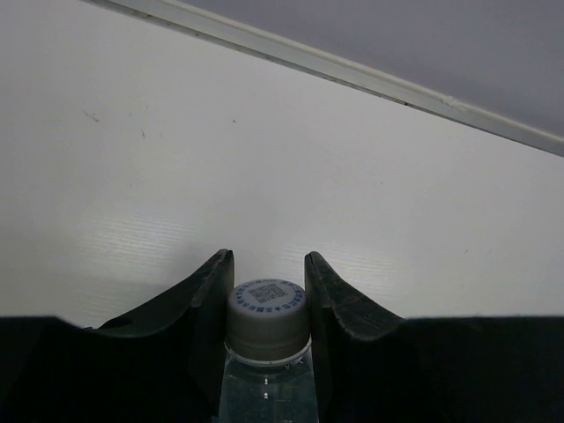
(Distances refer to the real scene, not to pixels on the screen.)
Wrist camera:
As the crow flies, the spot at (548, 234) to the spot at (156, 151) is 60.7 cm.
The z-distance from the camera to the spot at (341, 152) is 46.1 cm.
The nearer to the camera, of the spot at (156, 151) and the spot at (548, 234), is the spot at (156, 151).
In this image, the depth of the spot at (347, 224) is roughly 45.2 cm.
